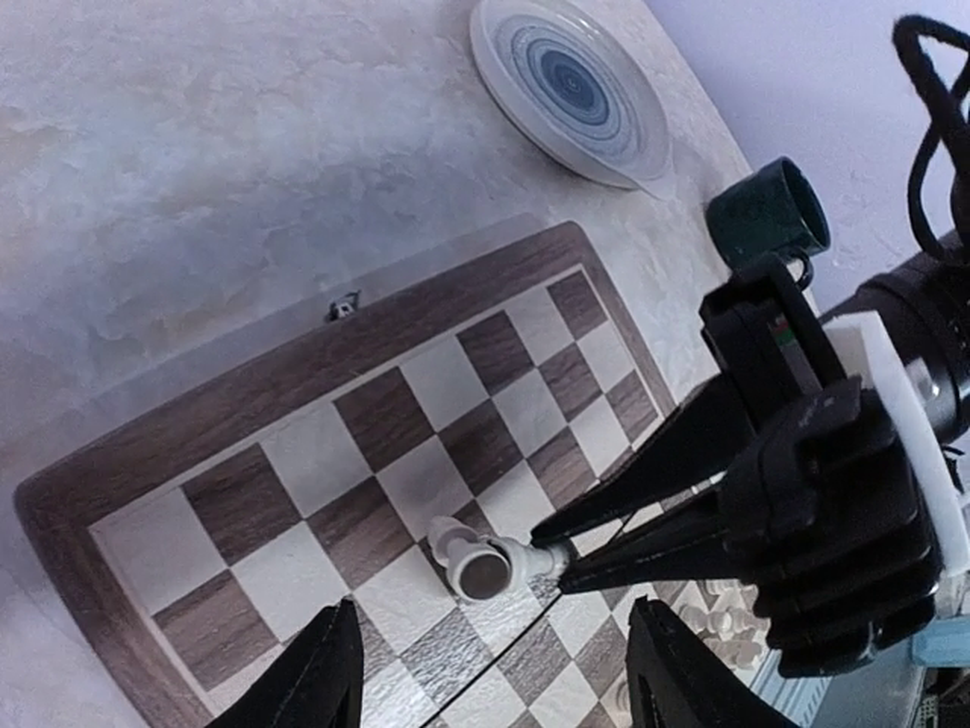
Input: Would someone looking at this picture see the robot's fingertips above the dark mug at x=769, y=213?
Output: no
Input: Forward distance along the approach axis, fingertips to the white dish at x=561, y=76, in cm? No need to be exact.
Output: 35 centimetres
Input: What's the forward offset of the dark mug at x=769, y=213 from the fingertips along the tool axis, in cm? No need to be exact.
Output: 33 centimetres
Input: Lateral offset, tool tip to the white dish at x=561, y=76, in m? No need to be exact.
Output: 0.06 metres to the right
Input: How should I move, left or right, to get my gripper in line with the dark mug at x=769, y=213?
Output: right
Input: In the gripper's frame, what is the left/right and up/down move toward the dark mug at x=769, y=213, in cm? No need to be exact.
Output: 23 centimetres to the right, then 3 centimetres up
